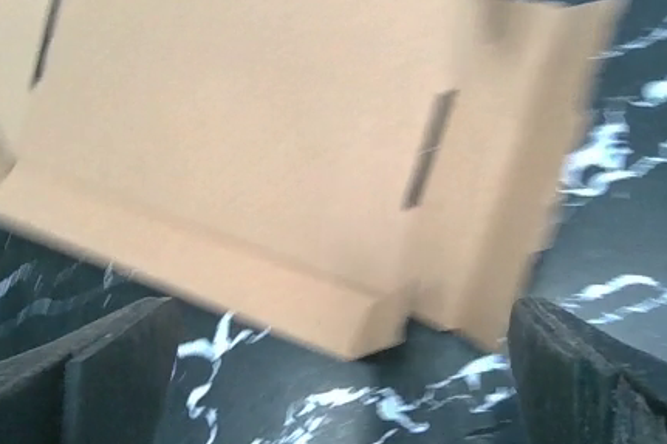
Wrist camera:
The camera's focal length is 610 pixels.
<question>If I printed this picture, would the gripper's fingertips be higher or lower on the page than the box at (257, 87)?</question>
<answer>Lower</answer>
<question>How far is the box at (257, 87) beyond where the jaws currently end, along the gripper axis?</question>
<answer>Approximately 14.1 centimeters</answer>
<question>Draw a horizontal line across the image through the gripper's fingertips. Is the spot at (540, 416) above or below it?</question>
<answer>Below</answer>
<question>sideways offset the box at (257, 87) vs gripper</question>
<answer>Left by 3.9 centimeters</answer>
